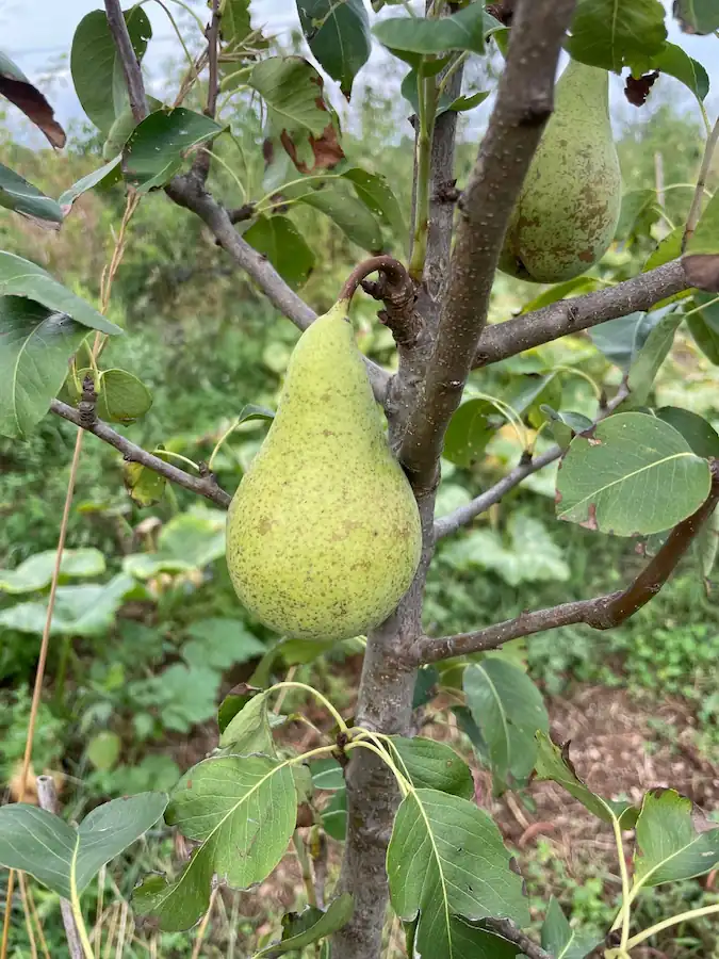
the green leaf near [225, 832] span across	4.3 centimetres
true-size winner the pear with brown spot near [323, 502] vs the green leaf near [225, 832]	the pear with brown spot
the pear with brown spot near [323, 502] span across	6.3 centimetres
